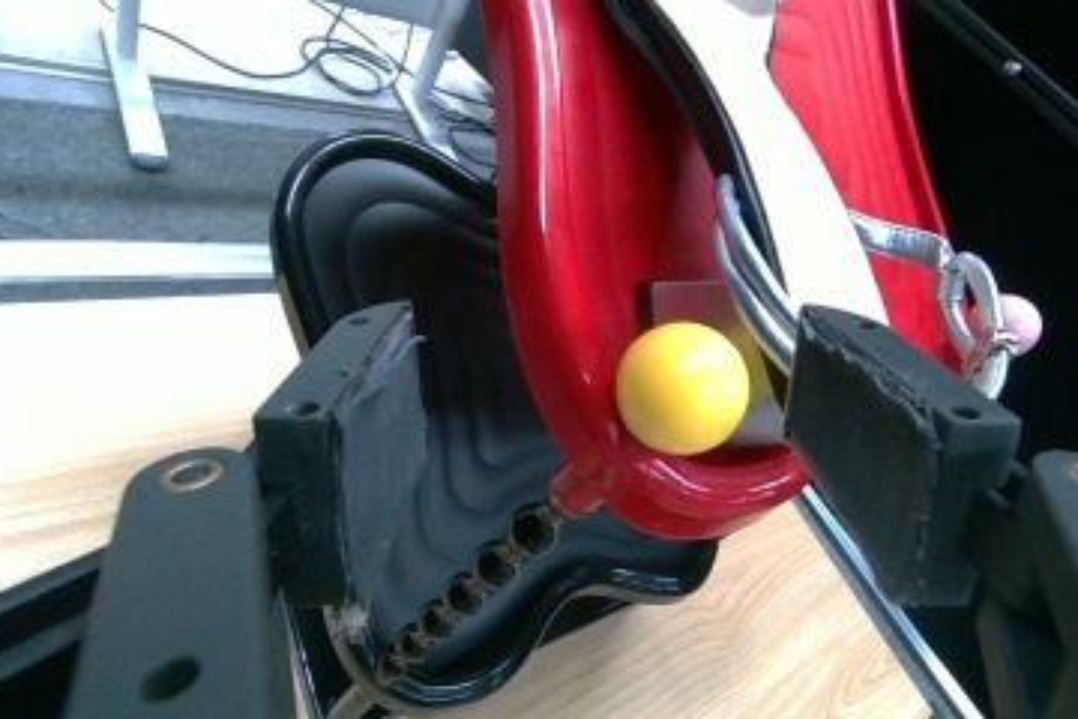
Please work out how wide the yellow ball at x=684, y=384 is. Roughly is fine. 0.03 m or so.
